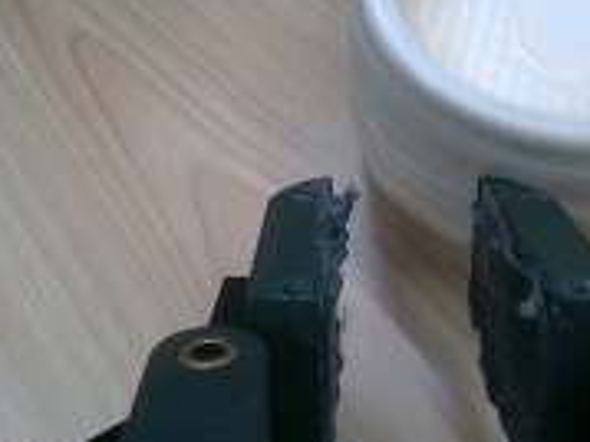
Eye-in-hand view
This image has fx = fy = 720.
The depth of point <28, 28> is 194 mm.
Looking through the camera, point <298, 31> is about 176 mm away.
Point <440, 315> is at a depth of 135 mm.
